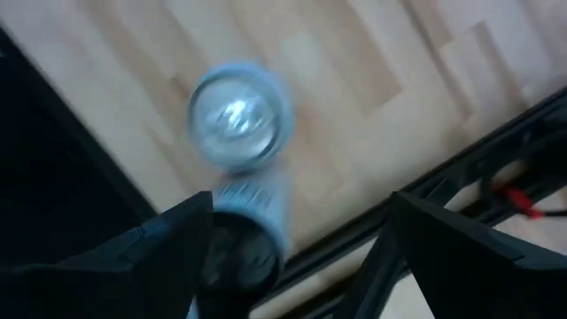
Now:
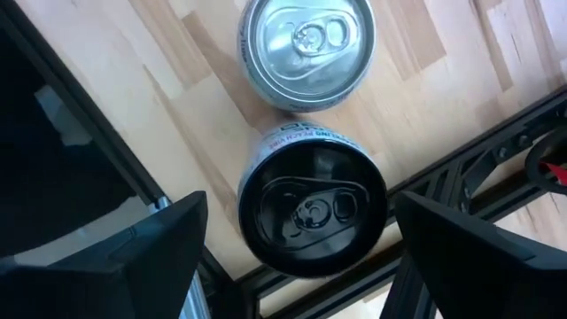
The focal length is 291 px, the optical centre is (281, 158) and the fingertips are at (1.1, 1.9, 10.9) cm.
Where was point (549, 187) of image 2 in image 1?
[513, 211]
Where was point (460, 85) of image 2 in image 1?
[420, 116]
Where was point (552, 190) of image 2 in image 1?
[517, 212]
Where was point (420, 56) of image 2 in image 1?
[378, 92]
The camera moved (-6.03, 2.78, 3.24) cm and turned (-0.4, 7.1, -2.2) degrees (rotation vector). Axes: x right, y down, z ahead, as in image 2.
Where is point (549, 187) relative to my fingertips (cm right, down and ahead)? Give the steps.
Same point in image 1: (513, 211)
Lens distortion: small
Without the rotation = (513, 211) rotated by (0.4, -7.1, 2.2) degrees = (457, 212)
Parallax in x = 457 - 549 = -92 px
Pixels from centre = 457 - 281 = 176 px
Depth = (focal length * move right - pixels from centre * move ahead) / parallax = (291 * (-6.03) - 176 * 3.24) / (-92) = (-1754.73 - 570.24) / (-92) = -2324.97 / (-92) = 25.3 cm
Right of the camera ≈ 23.7 cm
Down from the camera ≈ 2.5 cm
From the fingertips = (right, down, depth) - fingertips = (23.7, 2.5, 25.3) - (1.1, 1.9, 10.9) = (22.6, 0.6, 14.4) cm
If I closed now, would that point be between the fingertips? no
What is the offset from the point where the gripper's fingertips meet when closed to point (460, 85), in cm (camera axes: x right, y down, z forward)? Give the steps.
Same point in image 1: (420, 116)
Lens distortion: small
Without the rotation = (420, 116) rotated by (0.4, -7.1, 2.2) degrees = (380, 120)
Parallax in x = 380 - 460 = -80 px
Pixels from centre = 380 - 281 = 99 px
Depth = (focal length * move right - pixels from centre * move ahead) / parallax = (291 * (-6.03) - 99 * 3.24) / (-80) = (-1754.73 - 320.76) / (-80) = -2075.49 / (-80) = 25.9 cm
Right of the camera ≈ 16.1 cm
Down from the camera ≈ -6.6 cm
From the fingertips = (right, down, depth) - fingertips = (16.1, -6.6, 25.9) - (1.1, 1.9, 10.9) = (15.0, -8.5, 15.0) cm
If I closed now, would that point be between the fingertips? no
